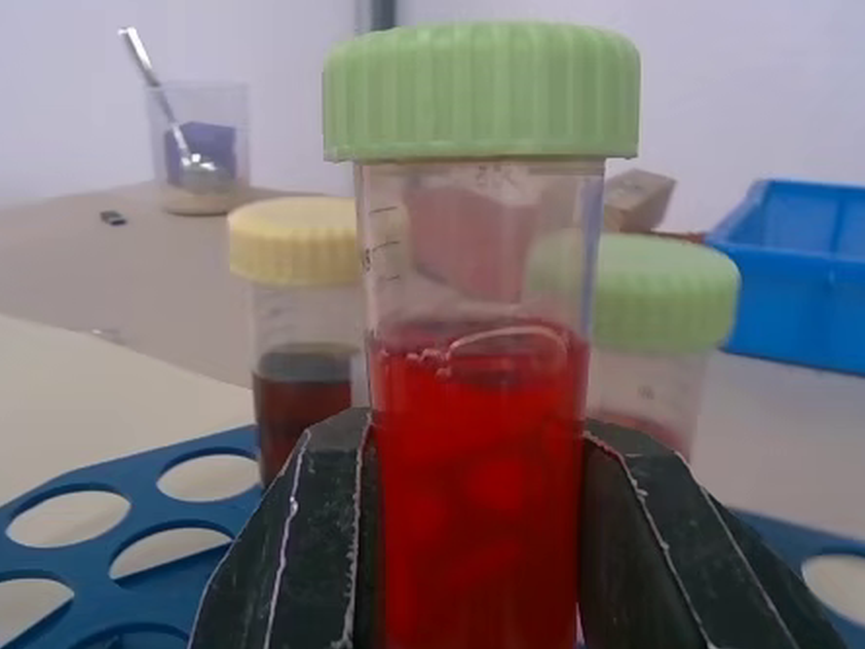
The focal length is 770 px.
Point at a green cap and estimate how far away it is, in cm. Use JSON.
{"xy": [480, 88], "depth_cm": 6.9}
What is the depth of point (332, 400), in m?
0.169
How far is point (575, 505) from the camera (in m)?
0.088
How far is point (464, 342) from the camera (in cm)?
7.9
